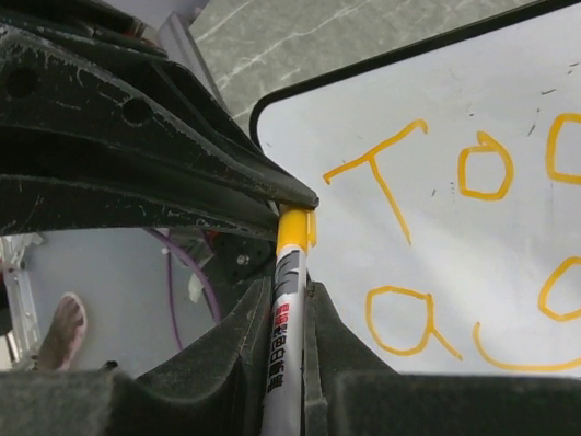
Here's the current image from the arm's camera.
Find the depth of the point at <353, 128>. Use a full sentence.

Seen from the camera, the point at <353, 128> lies at a depth of 25.7 centimetres.

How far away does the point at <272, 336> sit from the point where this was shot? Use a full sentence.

The z-distance from the camera to the point at <272, 336> is 11.4 centimetres.

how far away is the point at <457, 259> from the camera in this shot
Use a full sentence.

The point at <457, 259> appears at a camera distance of 25.6 centimetres.

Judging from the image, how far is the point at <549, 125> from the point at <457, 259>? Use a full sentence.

In the real scene, the point at <549, 125> and the point at <457, 259> are separated by 8.5 centimetres, point to point.

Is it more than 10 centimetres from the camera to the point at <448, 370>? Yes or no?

yes

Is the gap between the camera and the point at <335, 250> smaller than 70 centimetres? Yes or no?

yes

